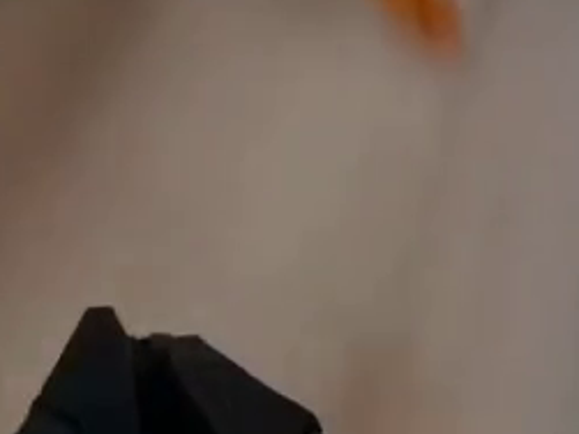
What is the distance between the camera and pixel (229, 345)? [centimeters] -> 22.1cm.
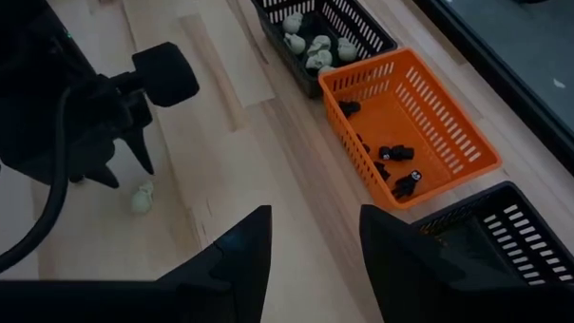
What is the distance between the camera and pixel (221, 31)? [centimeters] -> 41.5cm.
